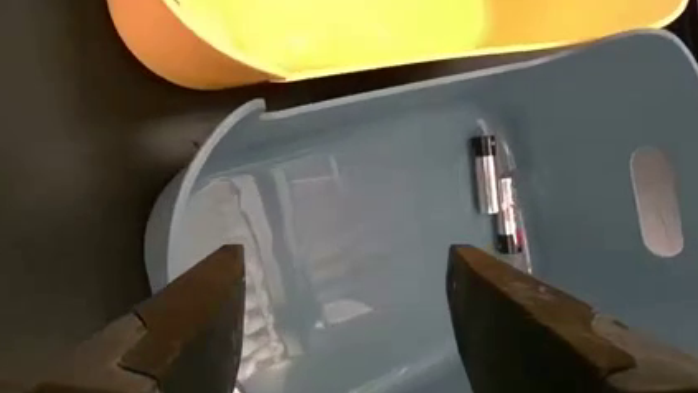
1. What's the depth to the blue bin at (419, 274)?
32.1 cm
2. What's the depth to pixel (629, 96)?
28.9 cm
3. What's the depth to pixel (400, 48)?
30.8 cm
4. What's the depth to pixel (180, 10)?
12.8 cm
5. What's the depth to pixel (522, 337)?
8.0 cm
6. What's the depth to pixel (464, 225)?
34.0 cm
